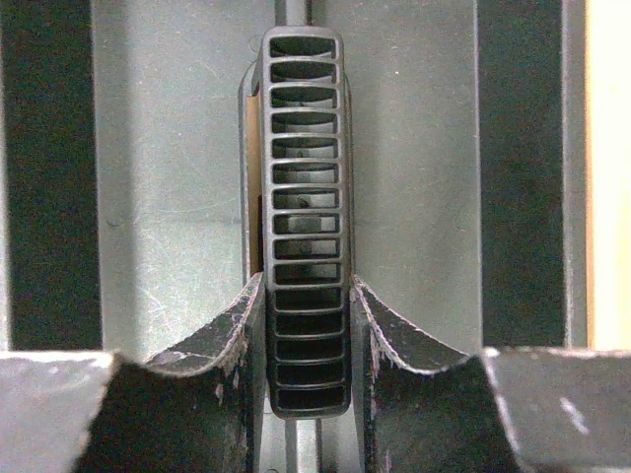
Next: point column 309, row 456 or point column 341, row 390, which is closer to the camera?
point column 341, row 390
camera to point column 439, row 355 distance pls
Answer in millimetres.
75 mm
Compute the depth of point column 301, row 185 in camera coordinates. Answer in millimetres.
121 mm
Depth to point column 267, row 105, please. Answer in millimetres.
122 mm
What's the camera's distance to point column 279, row 350? Answer in millimetres.
124 mm
Give the 3D distance separating point column 295, row 33 and point column 309, row 456. Answer in millimetres.
152 mm
Let me know whether point column 295, row 33 is farther from the camera than 49 mm. Return a boolean.
true
